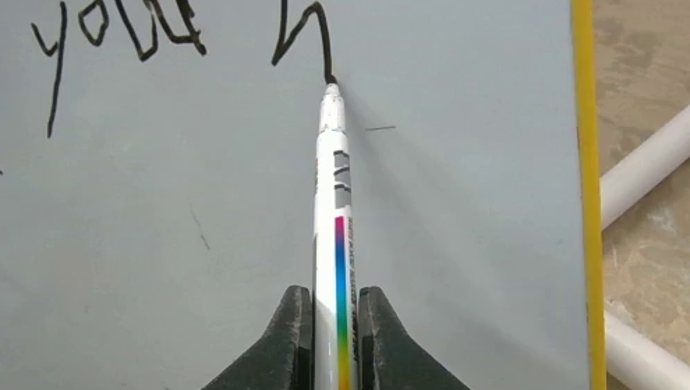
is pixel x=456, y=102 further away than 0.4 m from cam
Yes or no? No
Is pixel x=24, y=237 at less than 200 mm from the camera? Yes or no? No
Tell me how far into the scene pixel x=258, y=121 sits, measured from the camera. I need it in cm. I'd say 23.3 cm.
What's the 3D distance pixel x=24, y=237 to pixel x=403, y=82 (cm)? ~19.7 cm
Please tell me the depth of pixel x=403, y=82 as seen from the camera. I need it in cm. Somewhere near 21.3 cm.
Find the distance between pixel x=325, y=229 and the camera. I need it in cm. Looks like 15.8 cm.
